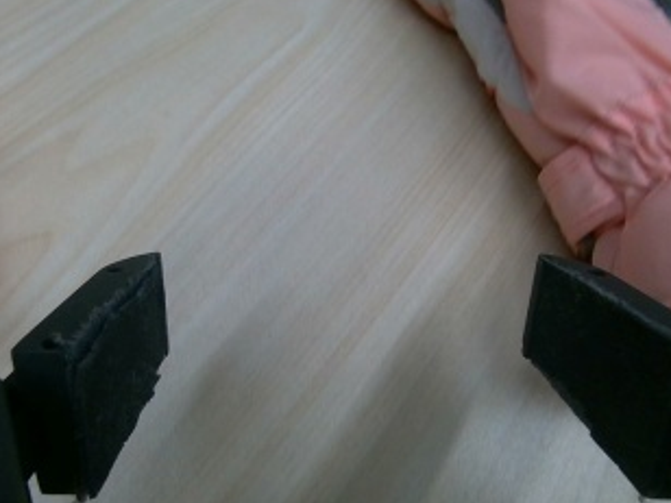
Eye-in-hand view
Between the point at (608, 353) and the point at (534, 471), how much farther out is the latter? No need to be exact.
39 mm

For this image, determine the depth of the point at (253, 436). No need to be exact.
114 mm

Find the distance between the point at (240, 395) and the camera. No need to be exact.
117 mm

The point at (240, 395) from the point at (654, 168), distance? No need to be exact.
115 mm

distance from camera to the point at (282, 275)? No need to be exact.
132 mm

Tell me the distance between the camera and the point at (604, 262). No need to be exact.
112 mm

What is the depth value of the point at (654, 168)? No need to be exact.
118 mm

